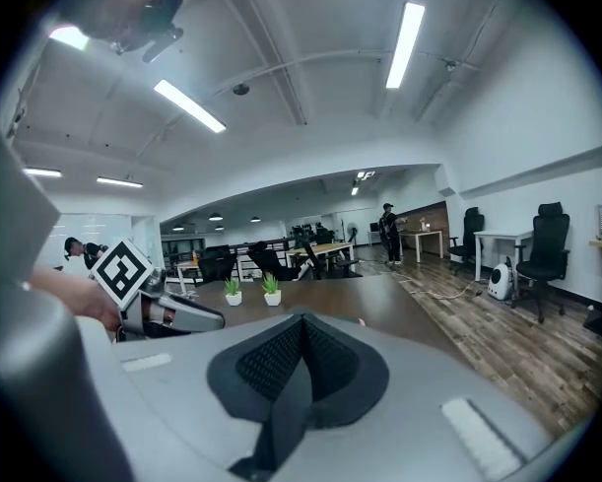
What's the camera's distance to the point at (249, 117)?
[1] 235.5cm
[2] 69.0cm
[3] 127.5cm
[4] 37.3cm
[1] 235.5cm
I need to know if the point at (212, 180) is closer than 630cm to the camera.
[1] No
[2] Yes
[2] Yes
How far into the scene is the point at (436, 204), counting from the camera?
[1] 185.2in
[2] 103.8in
[2] 103.8in
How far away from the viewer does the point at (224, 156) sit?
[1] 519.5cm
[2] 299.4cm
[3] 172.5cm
[2] 299.4cm
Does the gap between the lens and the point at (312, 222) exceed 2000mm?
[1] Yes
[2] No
[1] Yes
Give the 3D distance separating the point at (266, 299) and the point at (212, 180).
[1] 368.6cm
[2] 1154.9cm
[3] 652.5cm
[1] 368.6cm
